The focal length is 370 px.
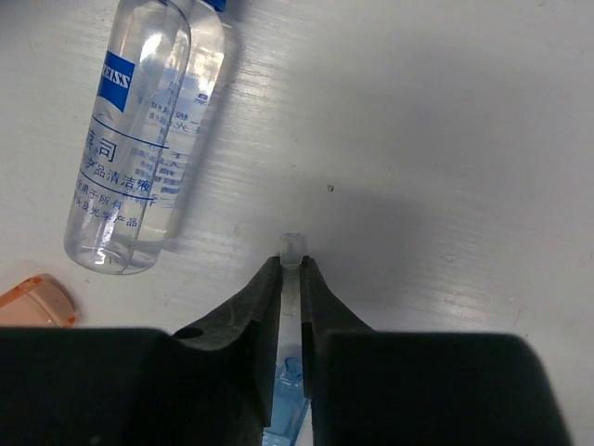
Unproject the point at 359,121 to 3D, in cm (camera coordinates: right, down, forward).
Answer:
(2.0, -3.6, 13.2)

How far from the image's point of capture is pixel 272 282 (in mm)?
115

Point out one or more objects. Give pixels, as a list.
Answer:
- blue-capped clear bottle (140,140)
- clear-tipped blue pen (290,250)

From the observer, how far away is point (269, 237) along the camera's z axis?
14.6cm

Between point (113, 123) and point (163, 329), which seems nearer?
point (113, 123)

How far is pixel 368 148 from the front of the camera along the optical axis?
5.29 inches

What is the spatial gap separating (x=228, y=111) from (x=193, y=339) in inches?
3.44

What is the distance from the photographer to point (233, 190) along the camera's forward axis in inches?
5.53

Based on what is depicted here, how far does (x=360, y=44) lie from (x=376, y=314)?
10.6 centimetres

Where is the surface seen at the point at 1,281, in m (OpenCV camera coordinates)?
(-0.130, 0.026, 0.154)

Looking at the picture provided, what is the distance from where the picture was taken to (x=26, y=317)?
0.146 metres

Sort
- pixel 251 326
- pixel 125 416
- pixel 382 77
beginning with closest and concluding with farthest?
pixel 125 416
pixel 251 326
pixel 382 77

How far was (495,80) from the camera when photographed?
0.414 feet

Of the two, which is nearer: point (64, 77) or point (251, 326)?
point (251, 326)

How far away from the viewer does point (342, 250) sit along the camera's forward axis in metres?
0.147

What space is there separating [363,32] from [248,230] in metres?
0.083

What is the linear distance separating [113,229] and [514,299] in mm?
158

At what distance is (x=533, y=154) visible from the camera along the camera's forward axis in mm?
134
